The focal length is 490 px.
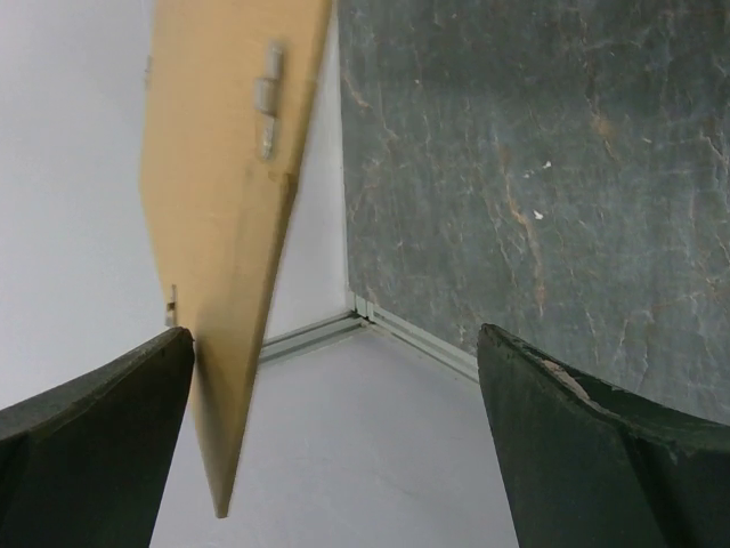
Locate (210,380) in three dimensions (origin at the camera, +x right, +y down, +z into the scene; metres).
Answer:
(-0.043, 0.030, 0.136)

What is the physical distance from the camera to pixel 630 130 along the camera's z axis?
1.272 feet

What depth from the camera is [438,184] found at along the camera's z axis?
0.56 metres

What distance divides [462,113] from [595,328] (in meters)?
0.25

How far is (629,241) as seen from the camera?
410 millimetres

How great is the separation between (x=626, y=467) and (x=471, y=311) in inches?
19.90

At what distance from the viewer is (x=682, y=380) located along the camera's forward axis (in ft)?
1.32

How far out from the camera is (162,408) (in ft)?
0.39

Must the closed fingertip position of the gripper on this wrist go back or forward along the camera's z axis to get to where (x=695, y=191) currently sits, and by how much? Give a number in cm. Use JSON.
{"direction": "forward", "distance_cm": 21.4}

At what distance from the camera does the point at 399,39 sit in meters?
0.56

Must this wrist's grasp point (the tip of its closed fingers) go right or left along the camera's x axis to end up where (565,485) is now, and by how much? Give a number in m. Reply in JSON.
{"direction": "right", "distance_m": 0.047}

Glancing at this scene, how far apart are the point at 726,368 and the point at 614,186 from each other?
158 mm

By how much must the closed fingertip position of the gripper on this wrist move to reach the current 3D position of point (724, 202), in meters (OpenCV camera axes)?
(0.257, -0.068, 0.201)

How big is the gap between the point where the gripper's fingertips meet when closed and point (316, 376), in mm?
566

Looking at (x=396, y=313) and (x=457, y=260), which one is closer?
(x=457, y=260)

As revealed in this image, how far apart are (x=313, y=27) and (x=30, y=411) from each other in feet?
0.27

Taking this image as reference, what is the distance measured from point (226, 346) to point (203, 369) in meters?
0.02

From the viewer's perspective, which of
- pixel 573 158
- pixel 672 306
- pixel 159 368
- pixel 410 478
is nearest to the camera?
pixel 159 368

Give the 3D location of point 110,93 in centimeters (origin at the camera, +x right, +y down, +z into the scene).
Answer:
(-28.3, -20.1, 53.0)

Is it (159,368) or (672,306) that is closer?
(159,368)

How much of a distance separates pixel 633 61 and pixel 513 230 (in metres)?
0.18

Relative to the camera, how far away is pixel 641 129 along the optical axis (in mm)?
381

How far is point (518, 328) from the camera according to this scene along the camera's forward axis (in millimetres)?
523

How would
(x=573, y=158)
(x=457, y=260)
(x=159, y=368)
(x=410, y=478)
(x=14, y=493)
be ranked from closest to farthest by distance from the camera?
(x=14, y=493), (x=159, y=368), (x=573, y=158), (x=410, y=478), (x=457, y=260)

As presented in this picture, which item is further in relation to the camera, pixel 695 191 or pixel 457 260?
pixel 457 260

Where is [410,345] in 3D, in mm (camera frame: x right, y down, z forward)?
(64, 103, 721)

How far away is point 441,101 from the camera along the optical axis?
1.742ft
